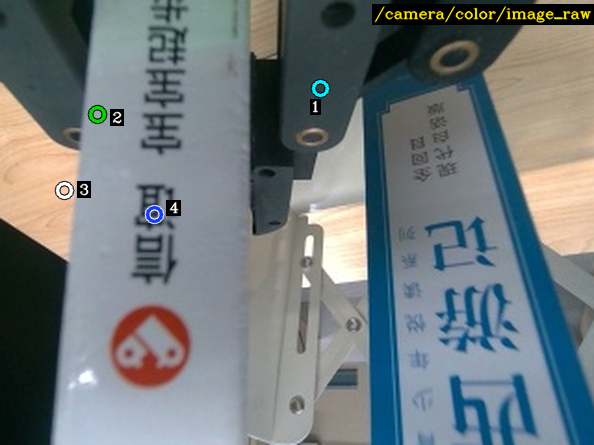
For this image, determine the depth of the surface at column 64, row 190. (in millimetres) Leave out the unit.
331
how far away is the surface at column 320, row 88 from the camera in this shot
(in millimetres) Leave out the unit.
62
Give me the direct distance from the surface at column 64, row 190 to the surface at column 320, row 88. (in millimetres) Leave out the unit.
338
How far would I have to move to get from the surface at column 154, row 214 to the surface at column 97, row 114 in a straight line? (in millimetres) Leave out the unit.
16
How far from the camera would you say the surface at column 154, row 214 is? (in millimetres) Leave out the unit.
45
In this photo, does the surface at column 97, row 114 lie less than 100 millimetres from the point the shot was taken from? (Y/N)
Y
